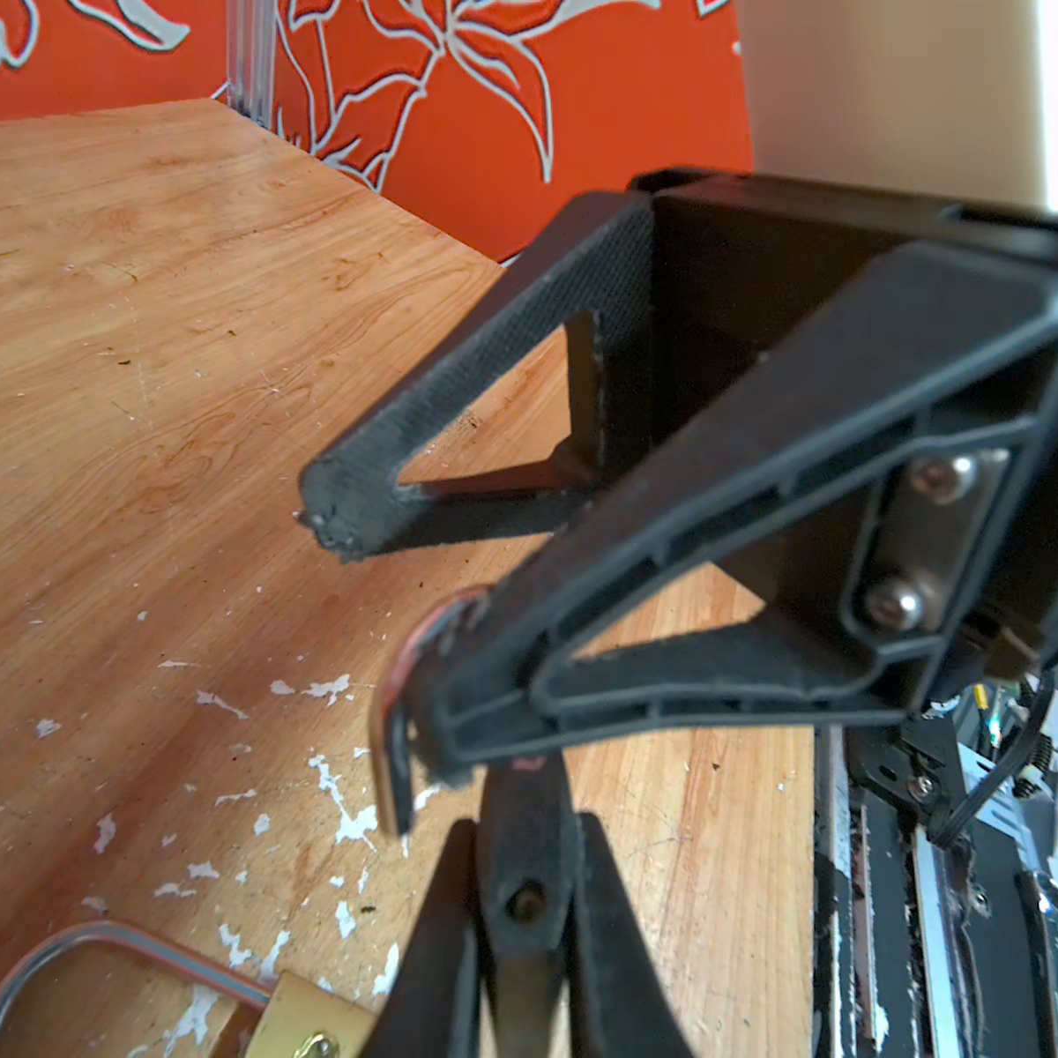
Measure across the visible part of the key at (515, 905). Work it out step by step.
Actual span ≈ 1.1 cm
Opposite edges: (480, 905), (570, 905)
Apparent span = 570 - 480 = 90 px
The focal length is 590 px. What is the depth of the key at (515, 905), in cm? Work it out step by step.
Distance from the camera = focal length · actual span / apparent span = 590 · 1.1 / 90 = 7.2 cm
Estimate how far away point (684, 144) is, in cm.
55.9
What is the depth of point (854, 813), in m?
0.32
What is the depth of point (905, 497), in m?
0.08
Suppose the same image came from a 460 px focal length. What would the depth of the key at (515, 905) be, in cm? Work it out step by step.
Distance from the camera = focal length · actual span / apparent span = 460 · 1.1 / 90 = 5.6 cm
